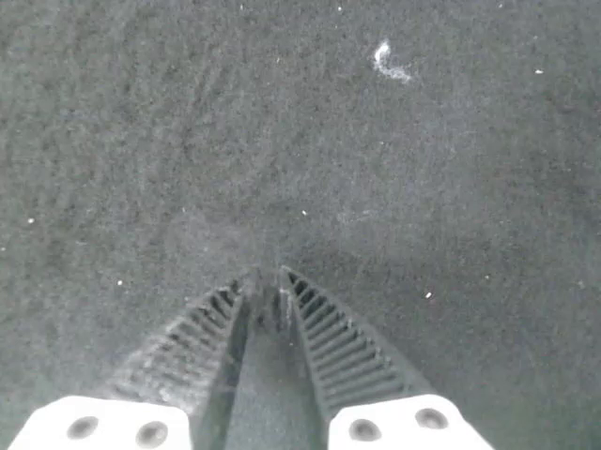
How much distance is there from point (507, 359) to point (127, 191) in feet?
0.43

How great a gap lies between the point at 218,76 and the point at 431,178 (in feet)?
0.25

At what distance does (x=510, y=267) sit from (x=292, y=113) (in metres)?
0.09

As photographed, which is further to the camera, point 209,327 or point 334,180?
point 334,180

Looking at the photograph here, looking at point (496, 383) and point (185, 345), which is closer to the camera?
point (185, 345)

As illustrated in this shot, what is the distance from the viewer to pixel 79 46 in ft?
0.47

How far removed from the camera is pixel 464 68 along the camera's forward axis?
140mm

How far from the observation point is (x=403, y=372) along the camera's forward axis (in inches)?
3.35

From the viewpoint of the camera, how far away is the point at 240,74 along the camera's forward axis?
141mm

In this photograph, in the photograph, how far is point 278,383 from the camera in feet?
0.42

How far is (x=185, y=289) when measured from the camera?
13.7 centimetres

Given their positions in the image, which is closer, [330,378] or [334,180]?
[330,378]

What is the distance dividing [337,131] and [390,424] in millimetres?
93

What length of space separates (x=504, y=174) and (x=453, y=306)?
45 mm

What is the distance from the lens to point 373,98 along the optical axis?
14.0 centimetres

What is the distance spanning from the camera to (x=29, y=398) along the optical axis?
0.13 metres

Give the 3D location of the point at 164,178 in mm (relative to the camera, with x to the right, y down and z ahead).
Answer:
(-42, -13, 139)

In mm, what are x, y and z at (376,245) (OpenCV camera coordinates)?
(26, 8, 137)

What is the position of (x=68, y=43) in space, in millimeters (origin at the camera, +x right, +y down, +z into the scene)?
(-76, -59, 143)

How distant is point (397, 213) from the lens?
0.451 feet

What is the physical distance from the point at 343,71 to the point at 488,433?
0.12 m
